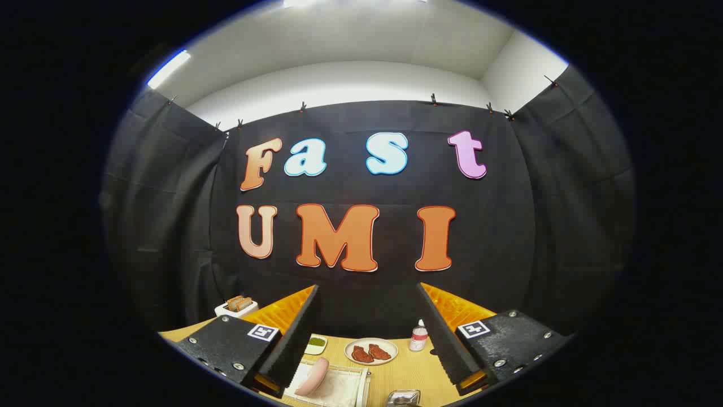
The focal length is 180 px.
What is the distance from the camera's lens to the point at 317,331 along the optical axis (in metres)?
0.652

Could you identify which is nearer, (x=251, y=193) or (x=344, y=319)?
(x=344, y=319)

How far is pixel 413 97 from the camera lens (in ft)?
2.800

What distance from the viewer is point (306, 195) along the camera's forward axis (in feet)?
2.491

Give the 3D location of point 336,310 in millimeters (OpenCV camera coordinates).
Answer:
(-125, 477, 663)

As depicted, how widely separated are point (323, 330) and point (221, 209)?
917 mm

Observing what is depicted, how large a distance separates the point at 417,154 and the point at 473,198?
31.6 centimetres

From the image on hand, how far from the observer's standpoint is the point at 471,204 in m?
0.662

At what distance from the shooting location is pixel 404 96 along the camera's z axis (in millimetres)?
859

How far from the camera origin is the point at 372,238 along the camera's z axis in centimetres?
68.9

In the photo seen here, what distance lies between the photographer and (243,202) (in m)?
0.810

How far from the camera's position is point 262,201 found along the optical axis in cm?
79.1

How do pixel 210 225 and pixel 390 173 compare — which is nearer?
pixel 390 173

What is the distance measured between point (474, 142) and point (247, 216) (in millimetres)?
1173

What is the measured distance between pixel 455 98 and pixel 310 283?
4.532 ft

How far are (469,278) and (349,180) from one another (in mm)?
672

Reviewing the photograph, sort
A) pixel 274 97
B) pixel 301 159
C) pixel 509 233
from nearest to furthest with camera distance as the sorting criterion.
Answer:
pixel 509 233 < pixel 301 159 < pixel 274 97

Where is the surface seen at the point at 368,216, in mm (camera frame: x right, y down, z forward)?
(6, 25, 700)

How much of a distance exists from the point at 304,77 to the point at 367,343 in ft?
6.118

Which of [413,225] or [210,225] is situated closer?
[413,225]

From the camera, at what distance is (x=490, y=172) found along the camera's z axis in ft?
2.205

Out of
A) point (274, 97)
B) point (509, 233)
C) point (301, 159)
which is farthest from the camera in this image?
point (274, 97)

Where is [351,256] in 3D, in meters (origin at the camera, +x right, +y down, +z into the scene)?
(-0.059, 0.199, 0.689)
